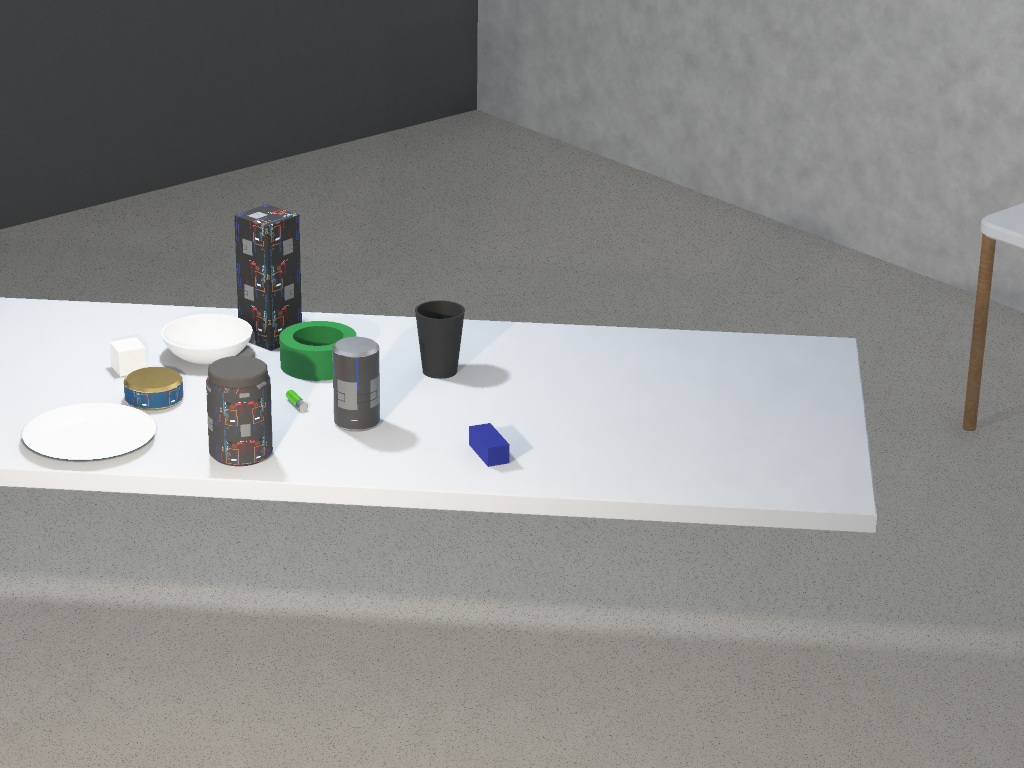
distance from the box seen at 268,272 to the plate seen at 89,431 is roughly 40 centimetres
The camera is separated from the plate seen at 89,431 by 331 centimetres.
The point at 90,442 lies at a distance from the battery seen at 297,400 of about 31 centimetres.
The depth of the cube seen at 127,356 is 348 centimetres.
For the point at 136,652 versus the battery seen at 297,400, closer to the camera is the battery seen at 297,400.
